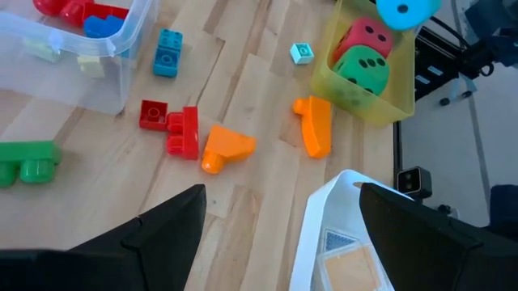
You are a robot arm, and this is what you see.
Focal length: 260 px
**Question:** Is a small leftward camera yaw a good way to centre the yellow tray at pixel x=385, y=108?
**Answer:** no

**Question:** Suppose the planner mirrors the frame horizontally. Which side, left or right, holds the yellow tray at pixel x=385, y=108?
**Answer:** left

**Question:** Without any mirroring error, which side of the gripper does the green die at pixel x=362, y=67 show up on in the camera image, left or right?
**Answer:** right

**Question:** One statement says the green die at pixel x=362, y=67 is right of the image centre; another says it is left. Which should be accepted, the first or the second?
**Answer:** the first

